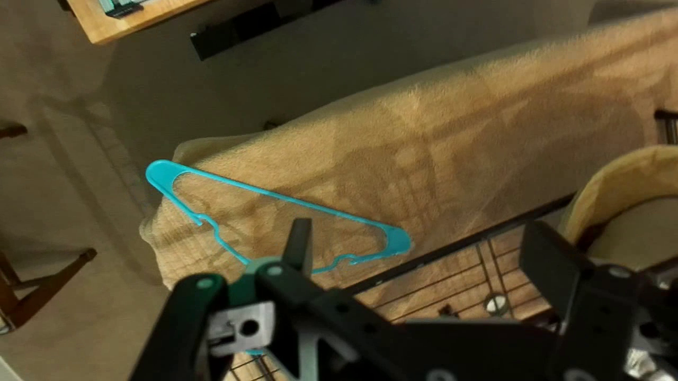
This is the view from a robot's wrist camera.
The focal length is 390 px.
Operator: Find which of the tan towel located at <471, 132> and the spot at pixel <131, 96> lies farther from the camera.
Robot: the spot at pixel <131, 96>
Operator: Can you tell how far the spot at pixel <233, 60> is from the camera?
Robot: 129.1 centimetres
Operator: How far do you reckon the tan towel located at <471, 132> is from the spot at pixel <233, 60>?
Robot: 94.1 centimetres
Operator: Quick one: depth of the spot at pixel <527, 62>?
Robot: 60.6 centimetres
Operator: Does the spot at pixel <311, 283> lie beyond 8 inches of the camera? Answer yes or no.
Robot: no
